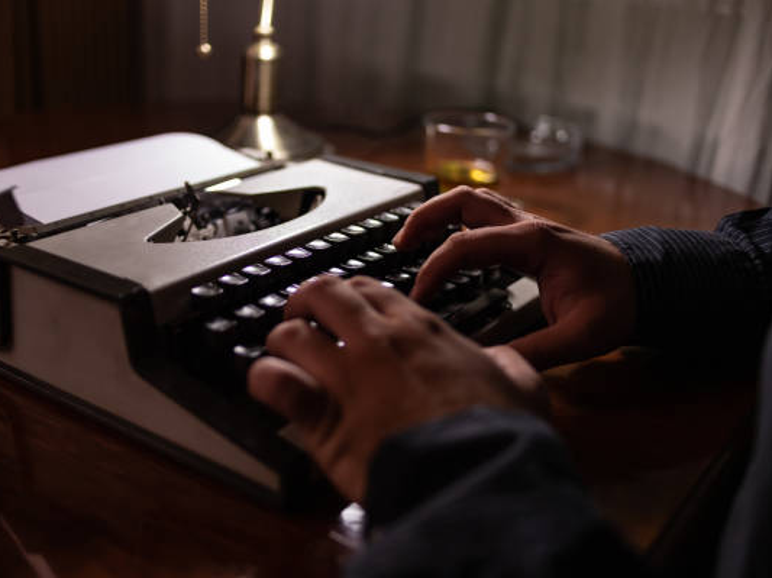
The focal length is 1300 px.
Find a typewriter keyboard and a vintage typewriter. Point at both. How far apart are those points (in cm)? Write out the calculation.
Typewriter keyboard: pixel (333, 255), depth ≈ 81.8 cm
Vintage typewriter: pixel (193, 300), depth ≈ 72.8 cm
Offset in the image plane ≈ 8.3 cm
Depth offset = 81.8 - 72.8 = 9.0 cm
Distance = √(offset in the image plane² + depth offset²) = √(8.3² + 9.0²) = 12.2 cm
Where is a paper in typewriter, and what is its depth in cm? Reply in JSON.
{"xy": [110, 174], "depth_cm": 90.4}
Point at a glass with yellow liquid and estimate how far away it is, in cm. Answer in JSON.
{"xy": [465, 147], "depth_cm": 120.9}
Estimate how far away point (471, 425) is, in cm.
61.0
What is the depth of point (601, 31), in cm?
131.8
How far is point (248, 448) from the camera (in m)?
0.674
